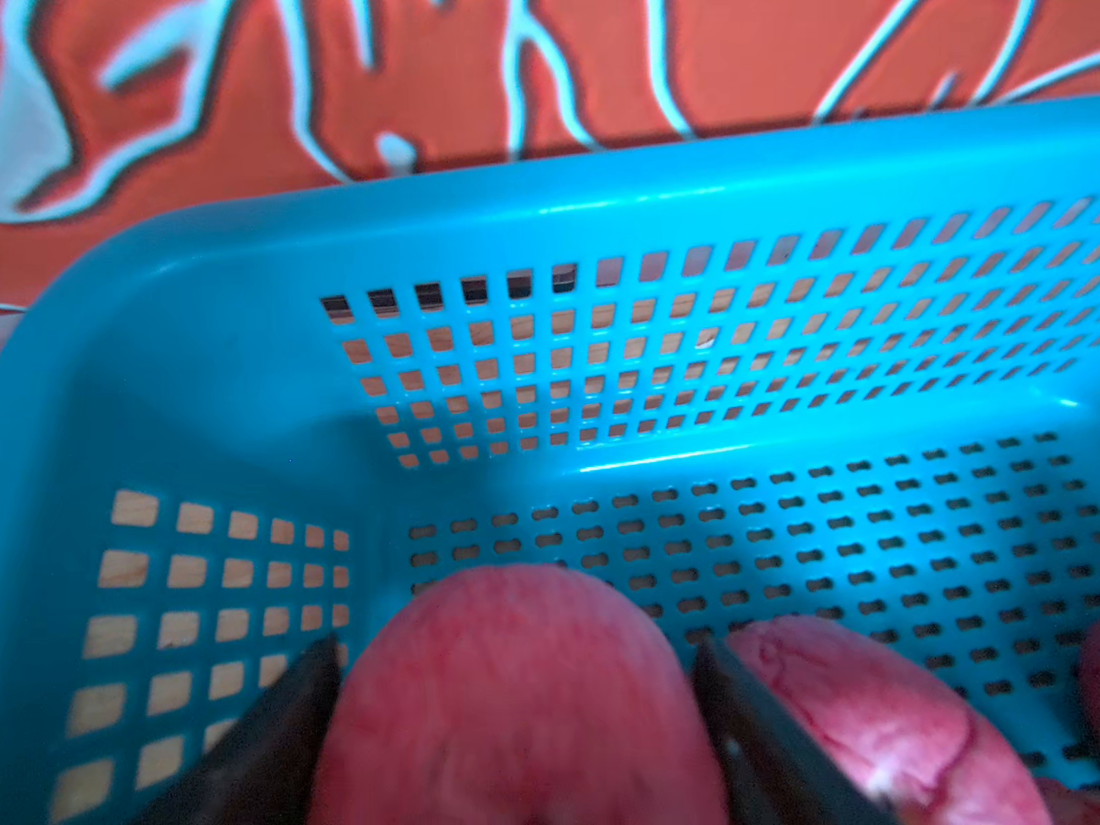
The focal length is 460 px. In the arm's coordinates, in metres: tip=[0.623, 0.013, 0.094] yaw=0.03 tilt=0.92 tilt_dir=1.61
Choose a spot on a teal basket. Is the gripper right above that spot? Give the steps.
Teal basket: at (248, 299)
Spot straight below the gripper: (519, 651)
Gap right in the image ≈ -0.057 m
Gap up in the image ≈ 0.066 m
Image right, in the arm's axes = (cos(yaw), sin(yaw)) = (cos(0.03), sin(0.03)) = (1.000, 0.030)
Image up, in the arm's axes = (-sin(yaw), cos(yaw)) = (-0.030, 1.000)
Move = gap right · image right + gap up · image up = -0.057 · (1.000, 0.030) + 0.066 · (-0.030, 1.000) = (-0.059, 0.064) m
Goal = tip + move = (0.623, 0.013) + (-0.059, 0.064) = (0.564, 0.077) m
Distance to move = √((-0.059)² + 0.064²) = 0.087 m
Lined up (within 0.02 m)? 0.087 ≥ 0.02, so no
